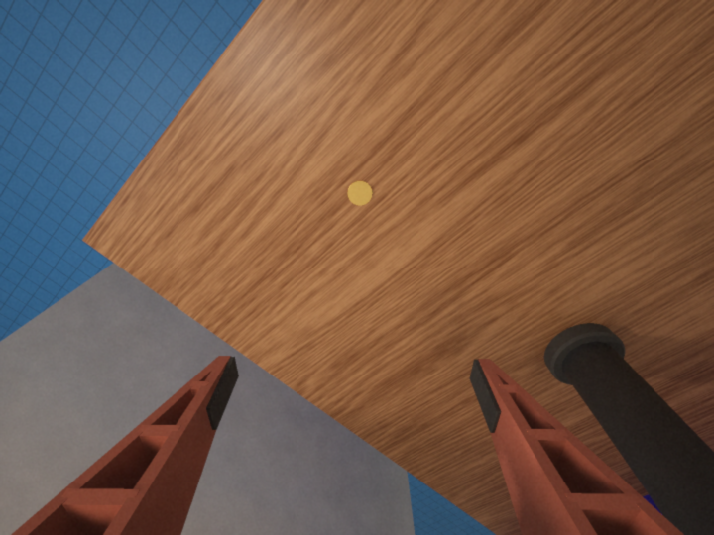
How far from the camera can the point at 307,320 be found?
424 millimetres

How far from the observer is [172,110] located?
0.86 metres

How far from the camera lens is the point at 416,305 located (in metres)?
0.41

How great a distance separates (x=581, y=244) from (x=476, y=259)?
0.375 feet

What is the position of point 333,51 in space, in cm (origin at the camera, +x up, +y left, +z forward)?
(18.7, 2.0, 29.1)

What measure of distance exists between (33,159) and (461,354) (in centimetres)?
120.0

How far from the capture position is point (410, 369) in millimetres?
460

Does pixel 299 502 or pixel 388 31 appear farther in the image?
pixel 299 502

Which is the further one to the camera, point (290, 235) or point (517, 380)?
point (517, 380)

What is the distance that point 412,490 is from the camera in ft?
5.35

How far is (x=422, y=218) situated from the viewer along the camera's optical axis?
1.182ft

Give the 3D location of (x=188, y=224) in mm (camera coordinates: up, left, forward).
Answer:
(47, 182, 366)

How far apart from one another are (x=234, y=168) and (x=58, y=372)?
1.427 feet

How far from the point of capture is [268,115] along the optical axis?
0.32m

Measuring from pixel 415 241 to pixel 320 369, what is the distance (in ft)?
0.73

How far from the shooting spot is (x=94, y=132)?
34.97 inches

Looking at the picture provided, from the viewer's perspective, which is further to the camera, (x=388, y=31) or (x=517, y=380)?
(x=517, y=380)

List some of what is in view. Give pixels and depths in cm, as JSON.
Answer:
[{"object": "coin", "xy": [359, 193], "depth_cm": 34.6}]
